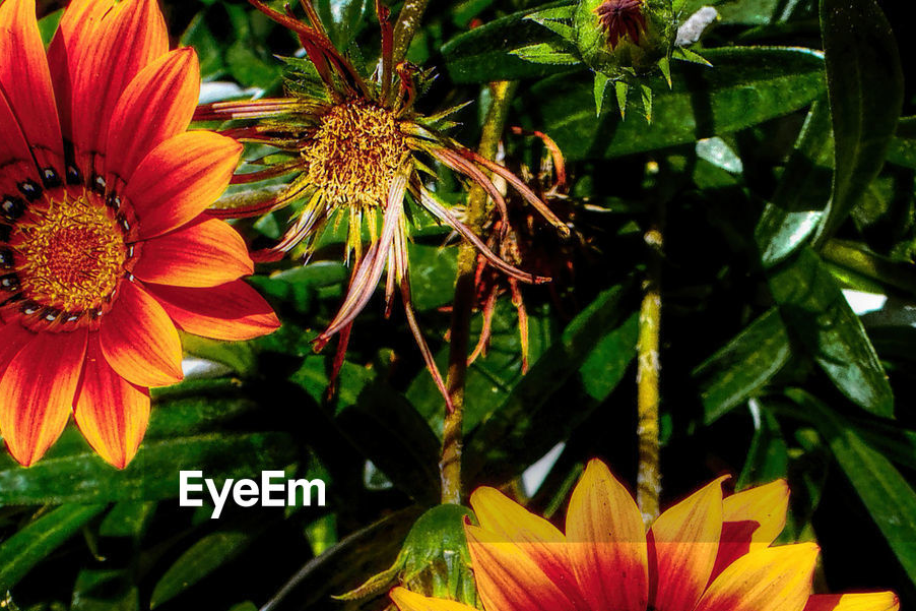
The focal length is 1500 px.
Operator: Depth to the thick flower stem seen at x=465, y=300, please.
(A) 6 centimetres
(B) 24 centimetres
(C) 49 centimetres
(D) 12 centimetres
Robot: B
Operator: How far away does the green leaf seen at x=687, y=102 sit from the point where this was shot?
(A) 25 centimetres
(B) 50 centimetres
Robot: A
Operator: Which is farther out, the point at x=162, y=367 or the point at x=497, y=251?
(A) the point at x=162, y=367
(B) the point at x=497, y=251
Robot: B
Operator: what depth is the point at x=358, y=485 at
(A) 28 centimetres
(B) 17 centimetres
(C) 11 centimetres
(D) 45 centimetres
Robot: A
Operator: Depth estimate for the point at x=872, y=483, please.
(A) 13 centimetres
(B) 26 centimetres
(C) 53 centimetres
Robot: B
